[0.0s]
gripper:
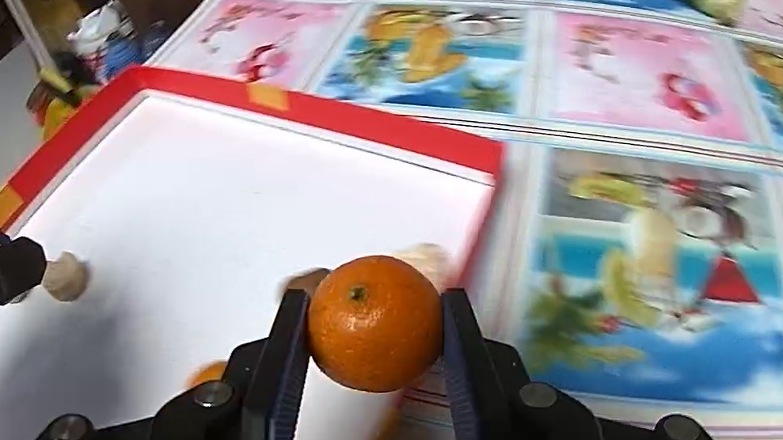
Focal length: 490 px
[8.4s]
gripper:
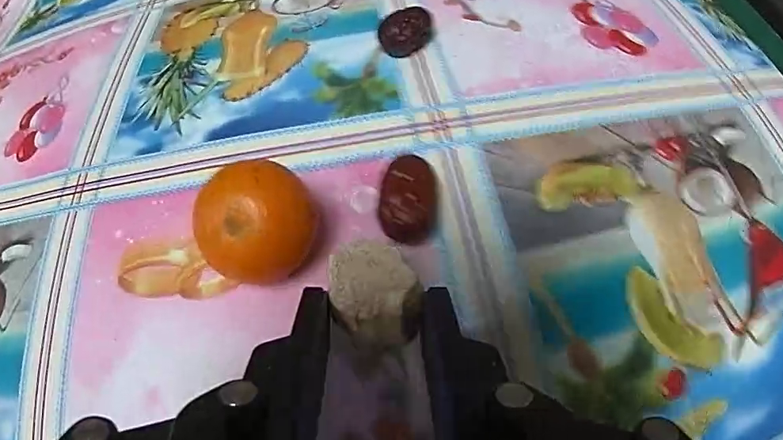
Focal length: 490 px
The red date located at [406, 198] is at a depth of 0.13 metres.
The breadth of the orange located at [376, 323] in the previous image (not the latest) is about 0.03 metres.
